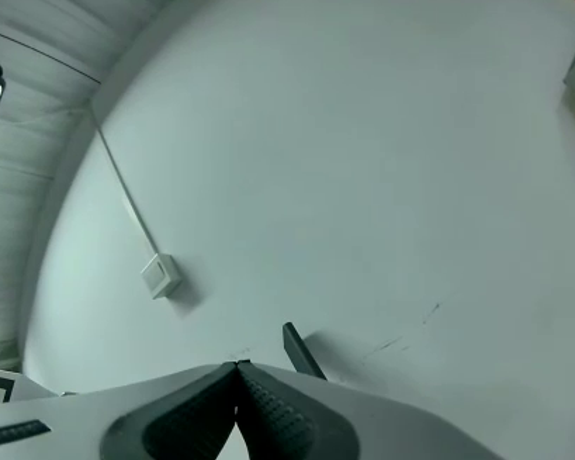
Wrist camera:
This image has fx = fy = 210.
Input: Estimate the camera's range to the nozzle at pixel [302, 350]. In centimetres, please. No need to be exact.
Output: 32 centimetres
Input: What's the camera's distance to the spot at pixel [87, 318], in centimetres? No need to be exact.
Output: 58 centimetres
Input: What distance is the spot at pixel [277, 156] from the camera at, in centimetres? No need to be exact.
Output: 45 centimetres
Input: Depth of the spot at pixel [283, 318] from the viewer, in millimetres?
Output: 397 millimetres
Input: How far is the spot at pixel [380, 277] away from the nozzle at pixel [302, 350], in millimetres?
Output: 183 millimetres
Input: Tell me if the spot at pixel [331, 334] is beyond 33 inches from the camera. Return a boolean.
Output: false
